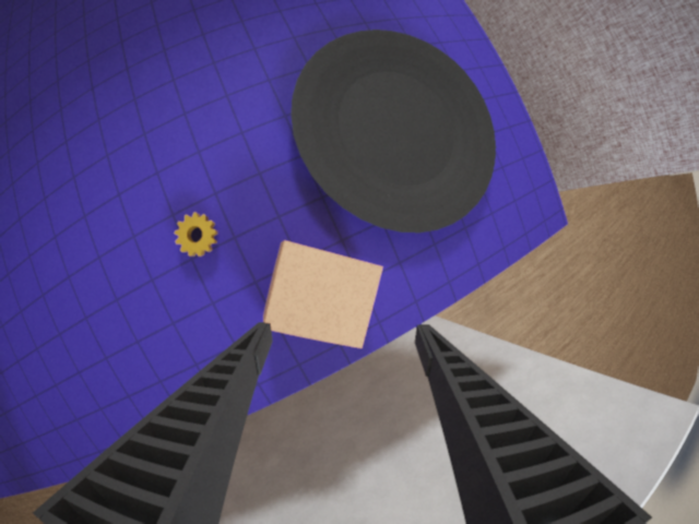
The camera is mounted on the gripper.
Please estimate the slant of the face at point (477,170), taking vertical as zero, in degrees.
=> Approximately 69 degrees.
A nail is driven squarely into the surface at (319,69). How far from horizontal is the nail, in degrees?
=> Approximately 69 degrees.
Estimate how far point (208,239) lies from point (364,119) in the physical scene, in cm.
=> Approximately 20 cm.
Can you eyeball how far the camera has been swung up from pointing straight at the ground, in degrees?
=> Approximately 15 degrees.
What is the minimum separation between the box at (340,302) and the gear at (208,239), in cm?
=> Approximately 6 cm.
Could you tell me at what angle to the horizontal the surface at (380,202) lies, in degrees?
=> Approximately 21 degrees.
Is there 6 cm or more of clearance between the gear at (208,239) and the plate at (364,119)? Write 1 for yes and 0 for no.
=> 1
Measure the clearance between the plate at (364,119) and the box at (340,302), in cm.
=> Approximately 4 cm.
